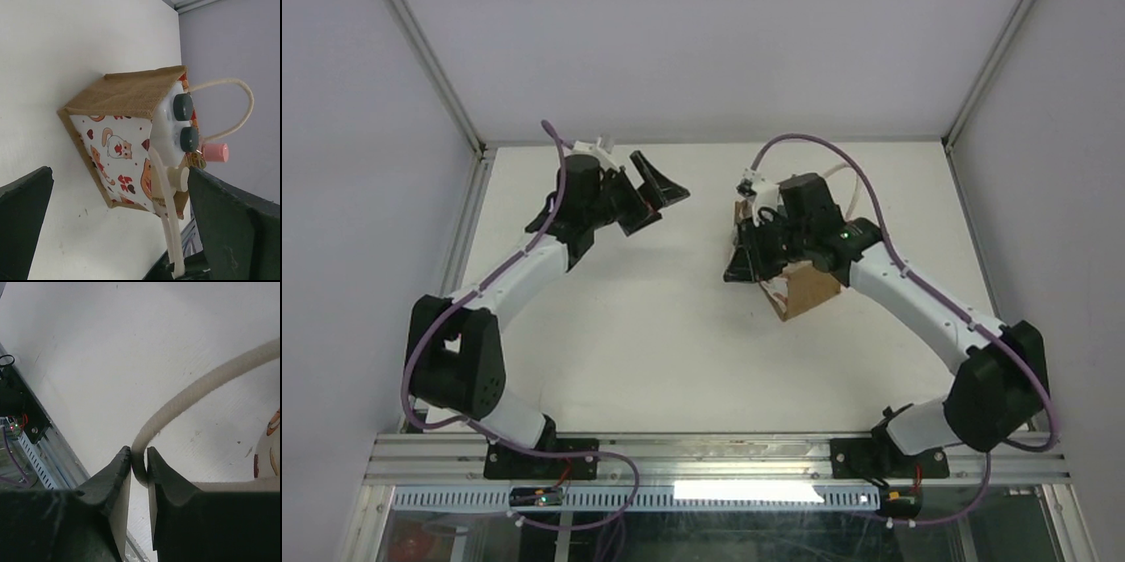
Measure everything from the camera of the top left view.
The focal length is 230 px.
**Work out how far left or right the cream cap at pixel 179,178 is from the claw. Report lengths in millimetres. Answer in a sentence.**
To line the gripper up with the cream cap at pixel 179,178, it needs to move 88 millimetres to the right.

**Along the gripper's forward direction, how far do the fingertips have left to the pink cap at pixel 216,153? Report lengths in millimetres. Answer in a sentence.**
The fingertips would draw even with the pink cap at pixel 216,153 after a forward move of 138 millimetres.

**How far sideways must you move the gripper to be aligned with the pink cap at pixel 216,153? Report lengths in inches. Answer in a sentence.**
The side-to-side move that centers the gripper on the pink cap at pixel 216,153 is 5.9 inches to the right.

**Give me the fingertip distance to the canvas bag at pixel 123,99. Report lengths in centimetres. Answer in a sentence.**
The gap between the jaw tips and the canvas bag at pixel 123,99 is about 17.8 centimetres.

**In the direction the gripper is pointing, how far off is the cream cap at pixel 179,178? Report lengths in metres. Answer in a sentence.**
In the gripper's forward direction, the gap from the tips to the cream cap at pixel 179,178 measures 0.099 metres.

